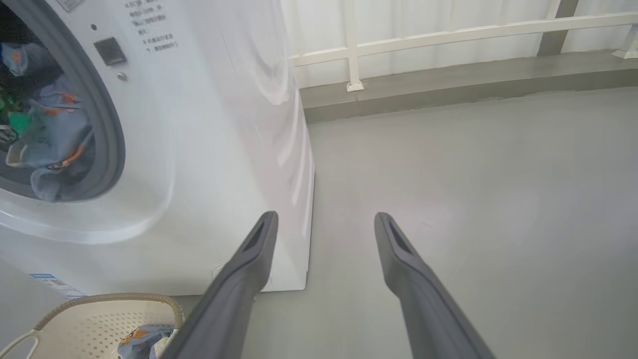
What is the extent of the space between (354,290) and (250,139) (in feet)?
1.113

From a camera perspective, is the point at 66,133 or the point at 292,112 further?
the point at 292,112

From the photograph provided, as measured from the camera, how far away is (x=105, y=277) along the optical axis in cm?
44.3

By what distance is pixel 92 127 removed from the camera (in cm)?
25.7

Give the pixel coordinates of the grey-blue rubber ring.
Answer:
(106, 124)

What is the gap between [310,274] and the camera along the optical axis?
49.0 cm

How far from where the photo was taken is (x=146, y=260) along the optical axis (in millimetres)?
394

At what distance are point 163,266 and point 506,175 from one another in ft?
2.552

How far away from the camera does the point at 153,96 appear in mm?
225

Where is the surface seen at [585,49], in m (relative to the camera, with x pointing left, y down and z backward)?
(-1.089, -0.529, -0.917)

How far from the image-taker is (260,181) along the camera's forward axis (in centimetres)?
28.5

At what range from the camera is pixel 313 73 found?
3.280ft

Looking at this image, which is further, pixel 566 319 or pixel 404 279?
pixel 566 319

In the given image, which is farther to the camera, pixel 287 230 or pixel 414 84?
pixel 414 84

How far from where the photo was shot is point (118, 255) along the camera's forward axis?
38.9 cm

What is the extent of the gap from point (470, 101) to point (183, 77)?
103.0 cm

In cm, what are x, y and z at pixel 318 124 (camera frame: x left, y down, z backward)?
(-0.5, -21.7, -98.3)

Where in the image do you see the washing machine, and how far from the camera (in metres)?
[210,124], 0.231 metres

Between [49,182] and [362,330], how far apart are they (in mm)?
515
